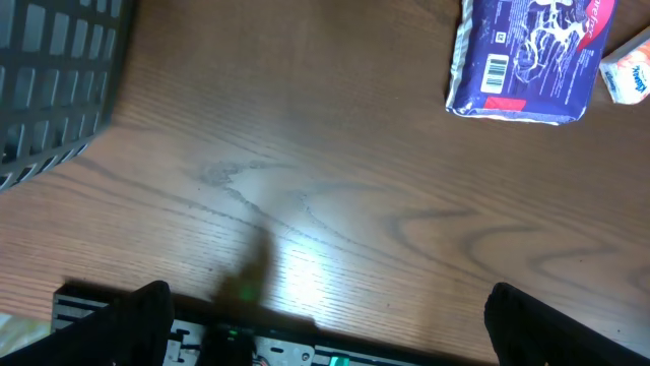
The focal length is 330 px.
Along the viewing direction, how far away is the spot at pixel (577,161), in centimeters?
Roughly 38.3 centimeters.
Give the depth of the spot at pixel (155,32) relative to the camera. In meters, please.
Roughly 0.318 meters.
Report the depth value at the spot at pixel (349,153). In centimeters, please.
Roughly 36.2 centimeters.
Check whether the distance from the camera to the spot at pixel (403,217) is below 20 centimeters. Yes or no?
No.
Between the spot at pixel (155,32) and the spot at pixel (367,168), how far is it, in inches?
Roughly 9.9 inches.
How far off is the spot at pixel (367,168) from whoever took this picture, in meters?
Roughly 0.367 meters.
